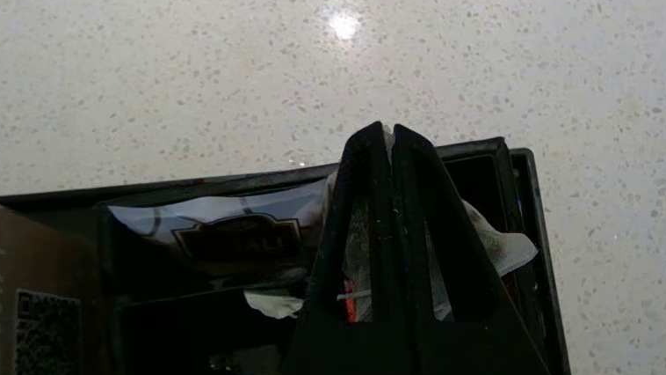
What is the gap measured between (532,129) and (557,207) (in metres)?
0.04

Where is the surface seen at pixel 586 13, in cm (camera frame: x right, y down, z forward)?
(14.7, -10.1, 32.5)

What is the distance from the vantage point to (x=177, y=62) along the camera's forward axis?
1.128 ft

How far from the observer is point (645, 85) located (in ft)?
1.02

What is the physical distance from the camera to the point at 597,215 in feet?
0.97

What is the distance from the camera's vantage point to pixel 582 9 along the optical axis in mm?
326

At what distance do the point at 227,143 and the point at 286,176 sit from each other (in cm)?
11.8

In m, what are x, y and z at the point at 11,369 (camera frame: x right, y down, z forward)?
(-0.112, 0.063, 0.199)

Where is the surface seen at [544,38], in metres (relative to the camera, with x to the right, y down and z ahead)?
(0.122, -0.086, 0.324)

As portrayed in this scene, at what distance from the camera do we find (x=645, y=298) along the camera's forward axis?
0.28 m

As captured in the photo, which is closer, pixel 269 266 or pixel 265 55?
pixel 269 266

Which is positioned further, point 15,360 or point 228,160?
point 228,160

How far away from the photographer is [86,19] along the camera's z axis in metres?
0.36

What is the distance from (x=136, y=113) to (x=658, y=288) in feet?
0.99

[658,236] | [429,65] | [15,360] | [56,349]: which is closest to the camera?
[15,360]

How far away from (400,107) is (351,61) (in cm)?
4.1

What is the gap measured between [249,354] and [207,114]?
13.8 centimetres

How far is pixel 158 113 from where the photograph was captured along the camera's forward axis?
336mm

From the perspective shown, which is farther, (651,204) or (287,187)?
(651,204)

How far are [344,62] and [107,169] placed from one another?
15.1 cm

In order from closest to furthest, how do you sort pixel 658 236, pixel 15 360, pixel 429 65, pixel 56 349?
pixel 15 360 → pixel 56 349 → pixel 658 236 → pixel 429 65

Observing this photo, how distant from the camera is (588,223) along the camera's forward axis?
0.964ft

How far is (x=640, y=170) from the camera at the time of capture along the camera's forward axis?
29.8cm
